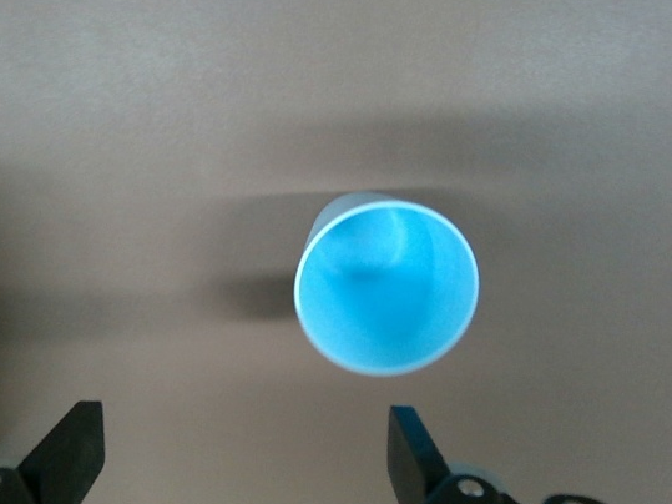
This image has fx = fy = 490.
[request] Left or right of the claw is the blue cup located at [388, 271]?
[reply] The blue cup located at [388, 271]? right.
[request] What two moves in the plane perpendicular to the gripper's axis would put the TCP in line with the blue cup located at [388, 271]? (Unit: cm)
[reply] Move the gripper 7cm to the right and 4cm up.
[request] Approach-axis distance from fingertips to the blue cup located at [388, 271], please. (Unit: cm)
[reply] Approx. 12cm.
